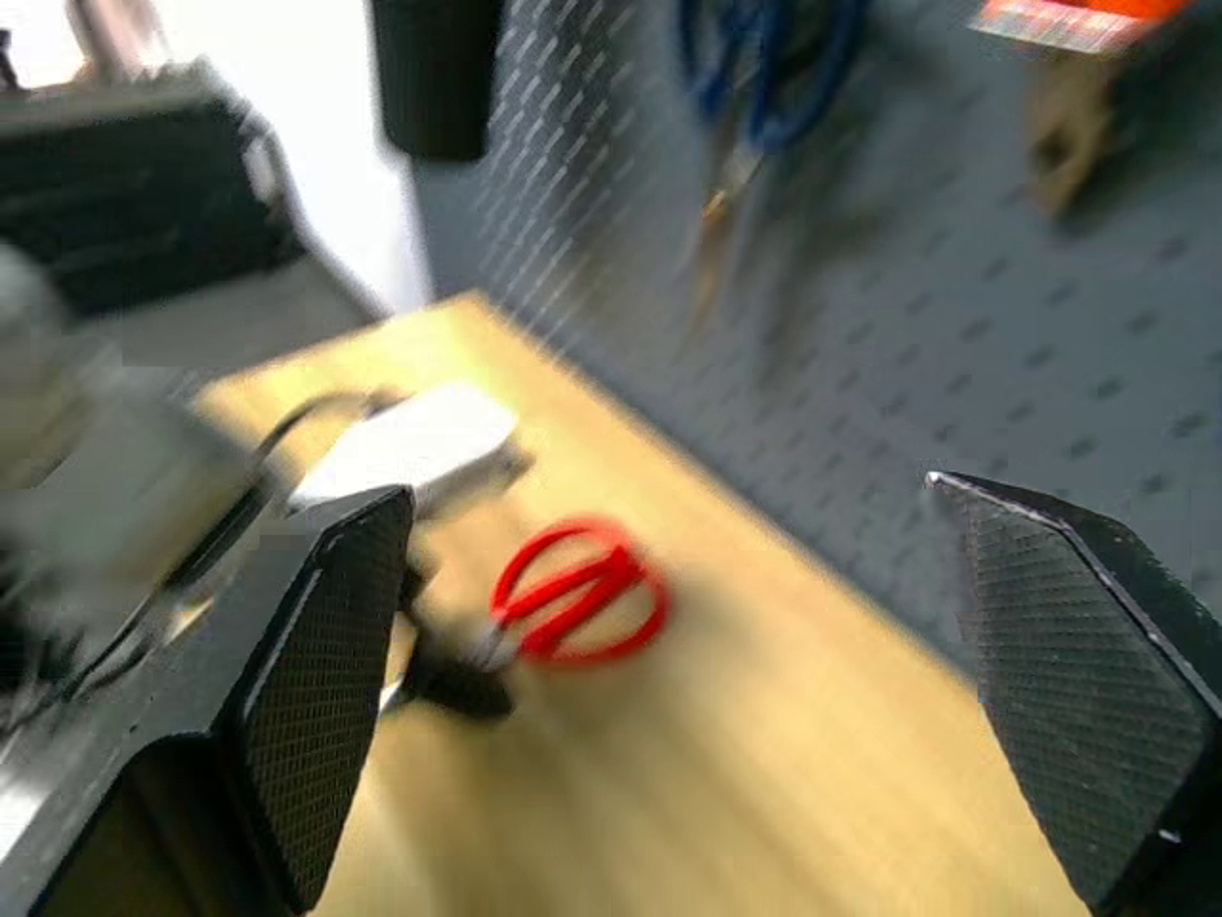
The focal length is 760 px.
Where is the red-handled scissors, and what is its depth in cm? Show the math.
Position in the image: (604, 577)
Endpoints: (495, 591), (667, 591)
Span in the image = 667 - 495 = 172 px
True span ≈ 9.0 cm
Depth = focal length × true span / span in the image = 760 × 9.0 / 172 = 39.8 cm
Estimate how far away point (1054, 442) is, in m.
0.270
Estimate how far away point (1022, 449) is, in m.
0.282
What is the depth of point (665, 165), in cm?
38.0
